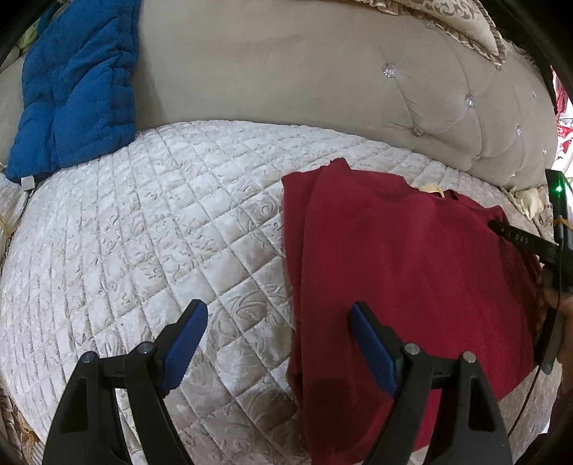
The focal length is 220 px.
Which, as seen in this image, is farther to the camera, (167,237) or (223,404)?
(167,237)

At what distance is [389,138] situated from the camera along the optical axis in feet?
1.01

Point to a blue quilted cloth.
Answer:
(79, 89)

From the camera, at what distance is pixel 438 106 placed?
23.2 centimetres

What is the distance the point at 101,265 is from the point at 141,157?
0.18 meters

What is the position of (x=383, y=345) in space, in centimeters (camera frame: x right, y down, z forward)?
(4.3, 4.1, 7.5)

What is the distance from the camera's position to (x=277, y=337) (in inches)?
5.89

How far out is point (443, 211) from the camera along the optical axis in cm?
18.2

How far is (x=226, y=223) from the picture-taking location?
205mm

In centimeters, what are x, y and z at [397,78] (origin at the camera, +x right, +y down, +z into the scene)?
(18.6, -25.6, 22.7)

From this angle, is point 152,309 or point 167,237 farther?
point 167,237

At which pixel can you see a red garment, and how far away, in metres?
[405,272], 0.142 metres

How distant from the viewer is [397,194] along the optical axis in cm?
19.7

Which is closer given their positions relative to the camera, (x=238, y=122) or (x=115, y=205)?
(x=115, y=205)

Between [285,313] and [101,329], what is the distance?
165 millimetres

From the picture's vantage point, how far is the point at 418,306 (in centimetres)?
12.9

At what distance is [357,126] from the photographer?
0.31 m

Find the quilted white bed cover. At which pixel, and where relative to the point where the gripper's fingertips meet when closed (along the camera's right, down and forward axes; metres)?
(150, 229), offset (-0.129, -0.050, 0.068)

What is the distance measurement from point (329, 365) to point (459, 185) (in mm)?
364

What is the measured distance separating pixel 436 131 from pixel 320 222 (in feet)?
1.06
